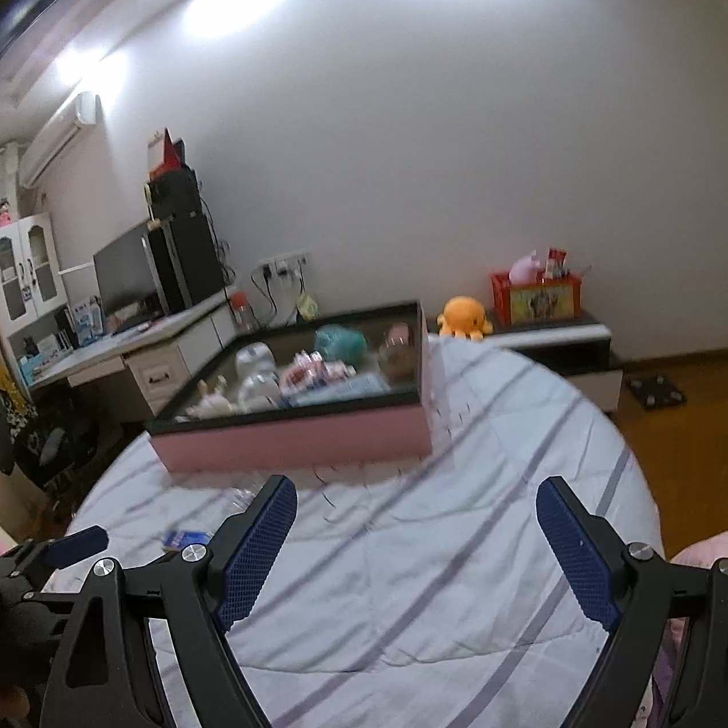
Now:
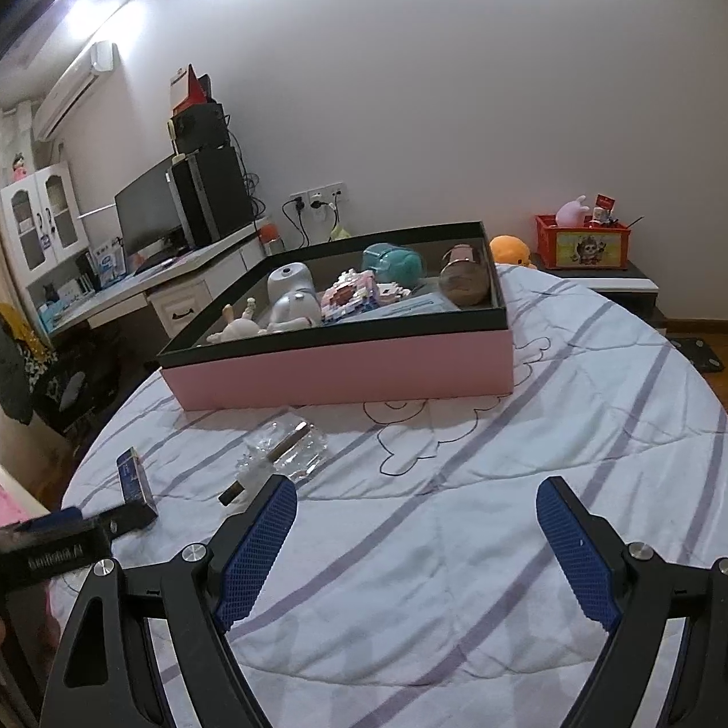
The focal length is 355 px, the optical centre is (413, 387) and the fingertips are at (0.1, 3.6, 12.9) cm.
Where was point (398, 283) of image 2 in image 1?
[344, 361]
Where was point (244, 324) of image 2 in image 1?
[217, 400]
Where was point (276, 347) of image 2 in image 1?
[244, 421]
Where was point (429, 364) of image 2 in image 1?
[362, 434]
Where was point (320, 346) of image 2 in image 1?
[279, 420]
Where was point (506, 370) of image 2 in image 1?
[425, 436]
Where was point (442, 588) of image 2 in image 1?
[367, 601]
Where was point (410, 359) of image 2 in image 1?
[347, 431]
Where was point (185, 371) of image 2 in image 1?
[169, 439]
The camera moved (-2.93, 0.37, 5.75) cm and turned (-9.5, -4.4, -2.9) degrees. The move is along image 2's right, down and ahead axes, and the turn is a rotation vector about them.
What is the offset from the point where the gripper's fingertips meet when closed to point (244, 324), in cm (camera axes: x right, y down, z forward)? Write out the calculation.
In image 1: (217, 400)
Lens distortion: too large to triangulate
Estimated depth: about 28.4 cm
Right of the camera: about -15.0 cm
Down from the camera: about -5.5 cm
From the fingertips = (right, down, depth) - fingertips = (-15.0, -5.5, 28.4) - (0.1, 3.6, 12.9) = (-15.1, -9.1, 15.5) cm
Would the fingertips close on that exact spot? no
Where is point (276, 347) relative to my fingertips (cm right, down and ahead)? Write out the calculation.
In image 1: (244, 421)
Lens distortion: too large to triangulate
Estimated depth: about 22.0 cm
Right of the camera: about -9.0 cm
Down from the camera: about -2.7 cm
From the fingertips = (right, down, depth) - fingertips = (-9.0, -2.7, 22.0) - (0.1, 3.6, 12.9) = (-9.1, -6.3, 9.1) cm
Would the fingertips close on that exact spot? no
